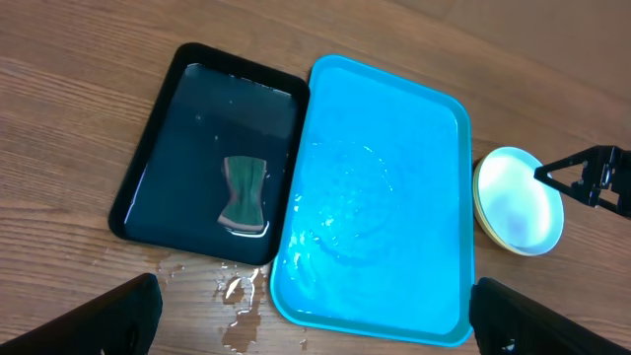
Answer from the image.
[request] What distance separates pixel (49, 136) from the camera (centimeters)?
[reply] It's roughly 36.9 cm from the lens.
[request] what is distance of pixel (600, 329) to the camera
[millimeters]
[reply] 539 mm.
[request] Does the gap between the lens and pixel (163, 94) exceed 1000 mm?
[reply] No.
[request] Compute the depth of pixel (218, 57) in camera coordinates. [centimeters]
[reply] I'd estimate 44.2 cm.
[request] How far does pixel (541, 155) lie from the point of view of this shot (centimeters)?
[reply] Its depth is about 63.0 cm.
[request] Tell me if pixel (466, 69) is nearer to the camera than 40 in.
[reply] Yes.
